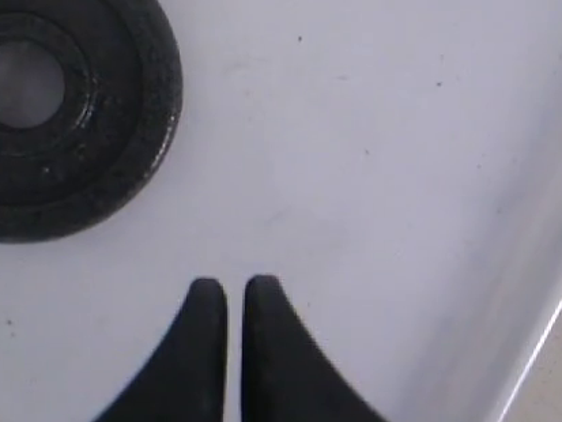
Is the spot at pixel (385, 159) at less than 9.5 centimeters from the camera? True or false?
false

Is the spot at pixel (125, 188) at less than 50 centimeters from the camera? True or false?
true

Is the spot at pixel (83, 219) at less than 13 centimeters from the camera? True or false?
false

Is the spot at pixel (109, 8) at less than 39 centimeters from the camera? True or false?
true

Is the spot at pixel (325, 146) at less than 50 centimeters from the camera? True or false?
true

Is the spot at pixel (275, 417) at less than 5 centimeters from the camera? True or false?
false

